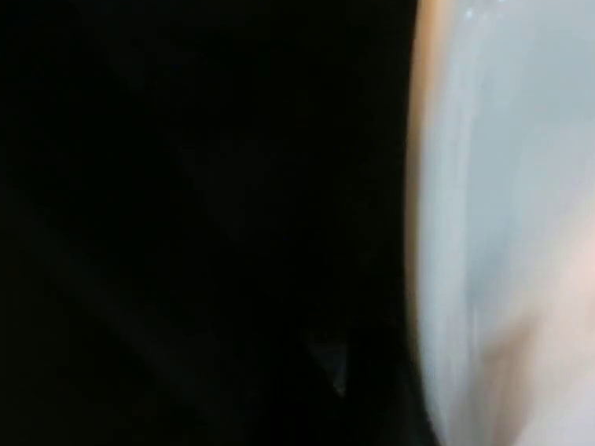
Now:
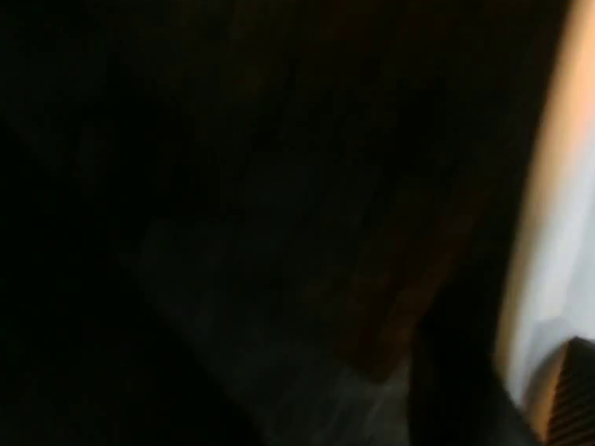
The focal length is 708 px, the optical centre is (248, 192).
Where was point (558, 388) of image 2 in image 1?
on the gripper
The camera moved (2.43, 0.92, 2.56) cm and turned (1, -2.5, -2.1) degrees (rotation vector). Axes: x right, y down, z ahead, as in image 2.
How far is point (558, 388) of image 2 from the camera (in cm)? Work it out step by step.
Match in image 1: it moves with the camera, so can't triangulate
Depth by eye ≈ 10.5 cm
